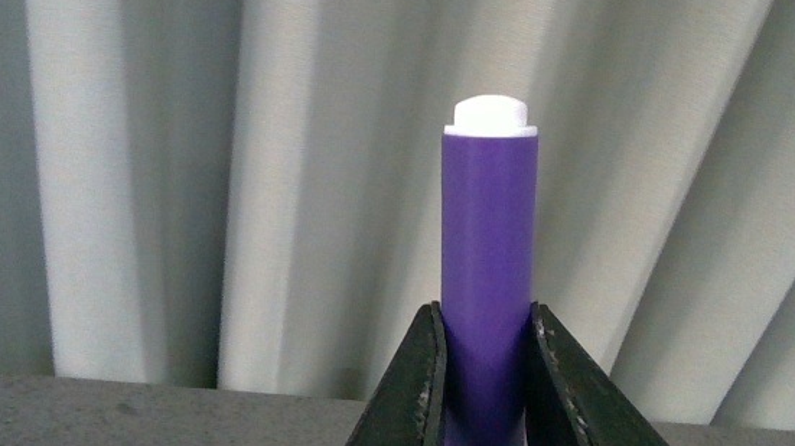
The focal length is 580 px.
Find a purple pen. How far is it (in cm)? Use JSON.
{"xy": [489, 140], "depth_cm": 8.5}
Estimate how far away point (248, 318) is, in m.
0.416
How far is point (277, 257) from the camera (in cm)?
39.0
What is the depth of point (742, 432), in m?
0.531
